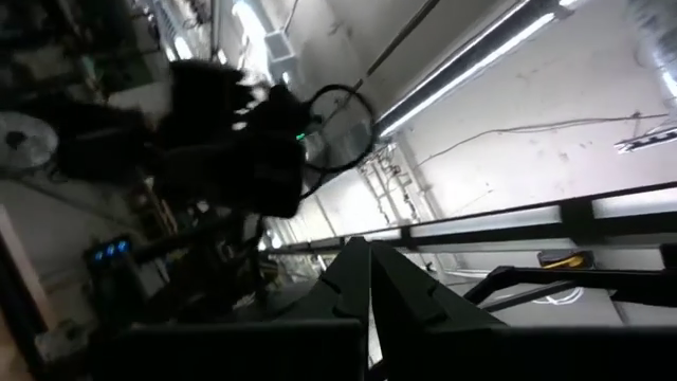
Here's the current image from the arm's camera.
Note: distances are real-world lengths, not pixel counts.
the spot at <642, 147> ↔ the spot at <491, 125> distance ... 0.86 m
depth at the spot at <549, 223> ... 1.42 m
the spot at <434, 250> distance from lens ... 2.28 m
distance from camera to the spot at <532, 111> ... 2.10 m
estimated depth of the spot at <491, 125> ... 2.37 m
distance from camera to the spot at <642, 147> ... 1.70 m
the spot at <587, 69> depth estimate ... 1.76 m
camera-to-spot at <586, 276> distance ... 0.83 m
